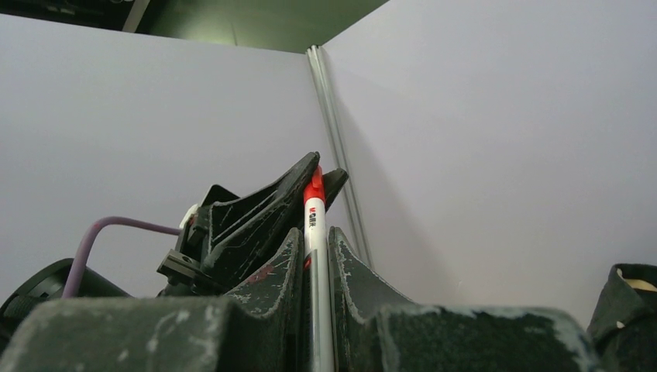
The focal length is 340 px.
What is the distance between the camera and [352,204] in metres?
0.956

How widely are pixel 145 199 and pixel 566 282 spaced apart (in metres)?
0.808

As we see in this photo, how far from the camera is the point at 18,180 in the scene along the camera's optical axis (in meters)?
0.520

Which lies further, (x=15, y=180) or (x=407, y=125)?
(x=407, y=125)

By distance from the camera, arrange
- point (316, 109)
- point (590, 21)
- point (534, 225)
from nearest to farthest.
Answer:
point (590, 21) → point (534, 225) → point (316, 109)

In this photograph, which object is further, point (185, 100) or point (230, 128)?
point (230, 128)

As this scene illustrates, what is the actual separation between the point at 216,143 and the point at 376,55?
17.51 inches

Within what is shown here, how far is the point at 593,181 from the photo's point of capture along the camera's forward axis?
1.864 feet

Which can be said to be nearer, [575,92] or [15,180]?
[15,180]

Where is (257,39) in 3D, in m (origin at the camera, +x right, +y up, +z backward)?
(-0.430, 0.900, -2.015)

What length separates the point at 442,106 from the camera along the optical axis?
2.416 feet

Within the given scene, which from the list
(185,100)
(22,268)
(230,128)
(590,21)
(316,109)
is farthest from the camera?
(316,109)

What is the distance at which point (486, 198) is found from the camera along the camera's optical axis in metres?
0.702

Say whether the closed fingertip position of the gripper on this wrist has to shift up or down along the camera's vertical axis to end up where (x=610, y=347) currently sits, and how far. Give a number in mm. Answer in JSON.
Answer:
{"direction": "down", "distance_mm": 214}

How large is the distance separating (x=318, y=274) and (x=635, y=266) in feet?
2.167

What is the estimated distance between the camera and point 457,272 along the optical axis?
2.549 ft

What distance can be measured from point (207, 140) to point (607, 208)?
0.769 metres

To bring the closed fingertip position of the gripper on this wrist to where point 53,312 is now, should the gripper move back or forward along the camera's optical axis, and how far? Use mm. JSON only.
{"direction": "back", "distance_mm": 116}

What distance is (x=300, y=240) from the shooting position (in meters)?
0.126

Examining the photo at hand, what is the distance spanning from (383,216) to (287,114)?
0.373 m

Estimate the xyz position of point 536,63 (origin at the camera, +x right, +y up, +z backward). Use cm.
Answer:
(37.5, 22.6, -59.8)

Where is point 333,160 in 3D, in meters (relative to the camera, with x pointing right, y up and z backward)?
(0.013, 0.077, -0.949)

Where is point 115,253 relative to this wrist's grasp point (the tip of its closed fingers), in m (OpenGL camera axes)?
(-0.370, -0.094, -0.431)

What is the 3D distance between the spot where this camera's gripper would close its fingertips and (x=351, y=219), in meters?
0.812

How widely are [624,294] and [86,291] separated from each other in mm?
683

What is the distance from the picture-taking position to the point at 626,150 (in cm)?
53.3

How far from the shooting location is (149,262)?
2.009 ft
